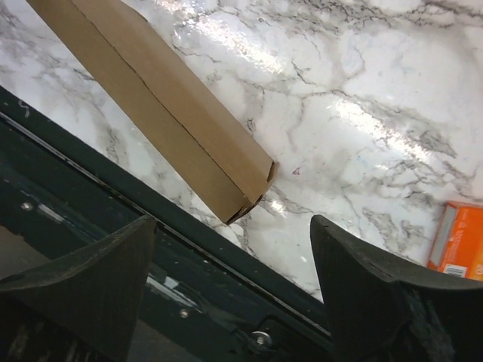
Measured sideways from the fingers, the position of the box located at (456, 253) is 21.0 centimeters to the right.
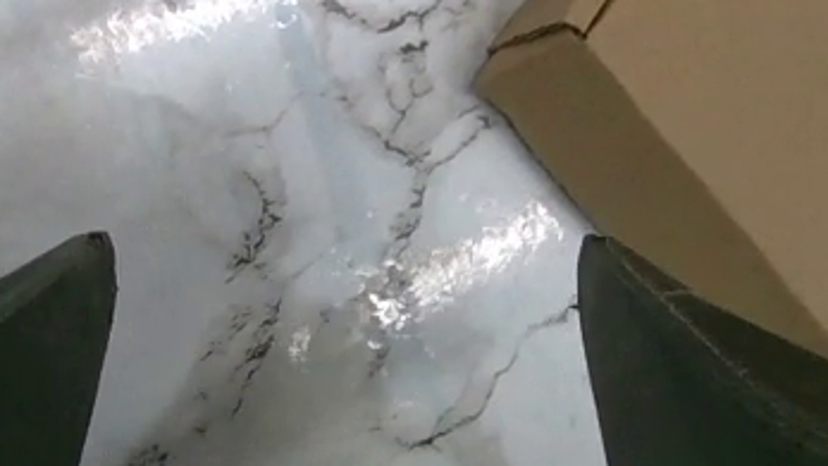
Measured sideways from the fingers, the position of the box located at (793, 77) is 10.0 centimeters to the right.
